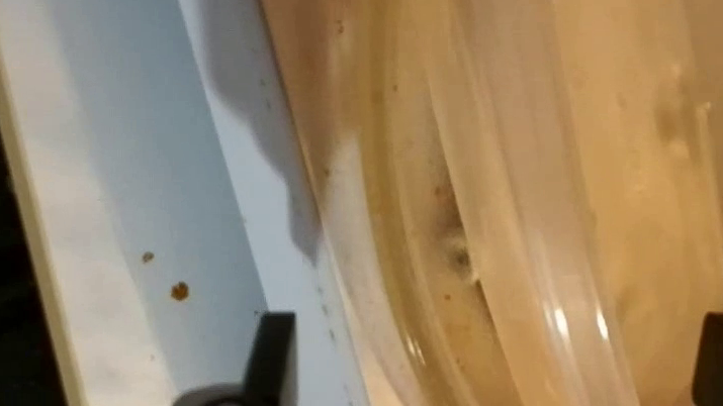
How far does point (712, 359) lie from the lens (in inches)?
5.95

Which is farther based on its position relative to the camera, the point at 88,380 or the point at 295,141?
the point at 88,380

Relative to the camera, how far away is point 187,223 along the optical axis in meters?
0.234

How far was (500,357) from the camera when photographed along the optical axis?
21.3 centimetres

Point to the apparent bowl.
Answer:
[563,264]

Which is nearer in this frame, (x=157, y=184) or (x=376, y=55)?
(x=376, y=55)

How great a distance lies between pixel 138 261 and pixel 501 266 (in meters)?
0.108

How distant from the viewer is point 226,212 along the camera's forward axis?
0.796 feet

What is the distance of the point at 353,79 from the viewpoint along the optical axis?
19.3 cm

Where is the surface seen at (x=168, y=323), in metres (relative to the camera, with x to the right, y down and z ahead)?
(-0.060, 0.038, 0.230)

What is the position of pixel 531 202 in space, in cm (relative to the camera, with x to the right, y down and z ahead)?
(4.5, 0.0, 19.9)

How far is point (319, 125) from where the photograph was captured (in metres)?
0.188

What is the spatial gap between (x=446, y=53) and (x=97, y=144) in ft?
0.340

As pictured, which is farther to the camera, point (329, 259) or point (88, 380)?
point (88, 380)

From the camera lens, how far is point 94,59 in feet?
0.713

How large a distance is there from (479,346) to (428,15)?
9.2cm

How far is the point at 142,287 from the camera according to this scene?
225 mm

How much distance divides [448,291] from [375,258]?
0.024 meters
